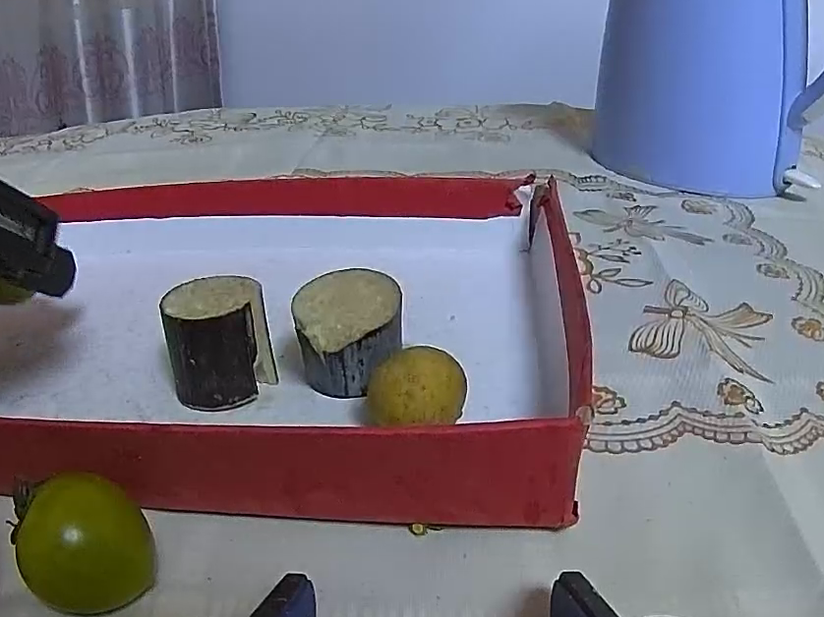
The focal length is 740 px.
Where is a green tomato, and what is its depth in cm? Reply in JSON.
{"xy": [81, 541], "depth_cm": 15.3}
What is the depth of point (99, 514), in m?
0.157
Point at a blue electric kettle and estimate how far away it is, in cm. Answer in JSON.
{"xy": [712, 26], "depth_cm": 39.6}
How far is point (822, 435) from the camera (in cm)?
22.8
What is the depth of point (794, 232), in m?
0.394
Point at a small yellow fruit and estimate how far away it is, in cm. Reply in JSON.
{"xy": [416, 385], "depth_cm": 20.6}
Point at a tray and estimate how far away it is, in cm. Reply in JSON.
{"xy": [206, 465], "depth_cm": 17.8}
